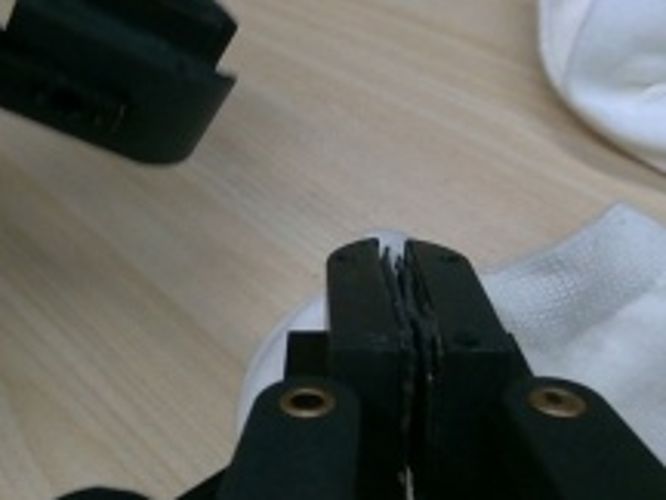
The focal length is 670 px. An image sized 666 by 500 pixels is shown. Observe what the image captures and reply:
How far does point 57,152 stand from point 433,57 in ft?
0.376

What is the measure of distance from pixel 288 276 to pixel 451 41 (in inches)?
3.70

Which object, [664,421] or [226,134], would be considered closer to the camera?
[664,421]

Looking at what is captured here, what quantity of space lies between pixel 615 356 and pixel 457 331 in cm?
3.8

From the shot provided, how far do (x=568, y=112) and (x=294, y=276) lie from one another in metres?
0.088

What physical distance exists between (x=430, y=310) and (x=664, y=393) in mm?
44

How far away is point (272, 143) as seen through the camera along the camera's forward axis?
188 mm

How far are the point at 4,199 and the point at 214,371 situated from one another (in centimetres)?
8.5

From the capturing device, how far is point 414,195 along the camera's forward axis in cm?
17.2

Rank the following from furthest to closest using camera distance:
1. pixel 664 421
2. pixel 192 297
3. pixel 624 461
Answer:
pixel 192 297, pixel 664 421, pixel 624 461

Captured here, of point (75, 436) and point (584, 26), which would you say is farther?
point (584, 26)

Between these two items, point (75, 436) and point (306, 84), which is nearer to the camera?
point (75, 436)

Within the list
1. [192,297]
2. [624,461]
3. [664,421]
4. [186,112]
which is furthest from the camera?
[192,297]

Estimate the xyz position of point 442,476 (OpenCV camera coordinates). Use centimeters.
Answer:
(1.3, 2.6, 7.7)

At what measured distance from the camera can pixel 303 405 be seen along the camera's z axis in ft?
0.237

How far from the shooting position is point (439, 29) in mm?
209

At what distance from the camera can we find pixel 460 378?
7.4 cm

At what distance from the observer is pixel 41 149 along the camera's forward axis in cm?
19.6

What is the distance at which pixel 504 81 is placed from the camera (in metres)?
0.193

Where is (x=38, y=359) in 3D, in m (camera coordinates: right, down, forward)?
(-0.069, 0.026, 0.157)

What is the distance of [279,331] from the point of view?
0.152 m

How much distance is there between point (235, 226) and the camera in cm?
17.3

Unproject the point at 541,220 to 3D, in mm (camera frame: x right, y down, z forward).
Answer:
(51, -7, 164)
